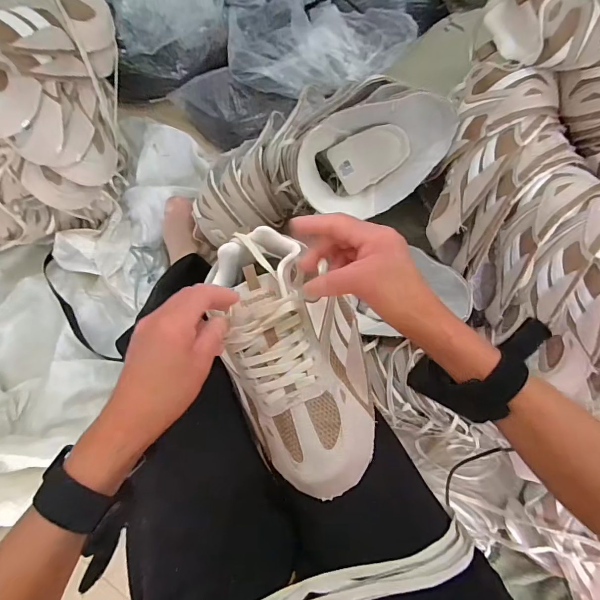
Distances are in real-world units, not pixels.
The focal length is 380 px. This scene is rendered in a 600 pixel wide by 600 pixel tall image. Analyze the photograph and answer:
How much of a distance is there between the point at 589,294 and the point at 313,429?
0.373m

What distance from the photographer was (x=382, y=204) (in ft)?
1.996

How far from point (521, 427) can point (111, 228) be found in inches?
29.93

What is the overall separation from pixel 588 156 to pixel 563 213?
0.425 feet

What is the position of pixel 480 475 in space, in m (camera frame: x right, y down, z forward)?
(0.309, 0.301, 0.646)

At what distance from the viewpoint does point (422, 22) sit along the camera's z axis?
0.883 metres

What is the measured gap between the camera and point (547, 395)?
0.839 feet

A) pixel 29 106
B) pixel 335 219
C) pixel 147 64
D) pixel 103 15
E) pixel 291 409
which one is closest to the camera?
pixel 335 219

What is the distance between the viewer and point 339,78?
808 millimetres

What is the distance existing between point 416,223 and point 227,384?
452 millimetres

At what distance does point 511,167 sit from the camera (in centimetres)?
46.9

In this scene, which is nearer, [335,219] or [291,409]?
[335,219]

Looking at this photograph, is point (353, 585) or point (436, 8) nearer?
point (353, 585)

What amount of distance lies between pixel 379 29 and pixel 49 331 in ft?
2.979

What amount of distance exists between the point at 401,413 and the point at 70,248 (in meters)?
0.661

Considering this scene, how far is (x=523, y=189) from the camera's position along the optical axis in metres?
0.462

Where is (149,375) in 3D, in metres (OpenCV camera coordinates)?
(-0.100, 0.050, 0.249)

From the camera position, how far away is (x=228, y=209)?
0.683 metres

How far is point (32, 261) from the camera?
77.2cm

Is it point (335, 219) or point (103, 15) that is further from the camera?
point (103, 15)

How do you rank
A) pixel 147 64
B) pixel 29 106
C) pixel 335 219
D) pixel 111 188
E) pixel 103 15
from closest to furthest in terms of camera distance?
1. pixel 335 219
2. pixel 29 106
3. pixel 103 15
4. pixel 111 188
5. pixel 147 64

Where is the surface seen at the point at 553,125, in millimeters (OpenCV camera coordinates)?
(323, -223, 480)

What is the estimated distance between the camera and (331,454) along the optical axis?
310mm
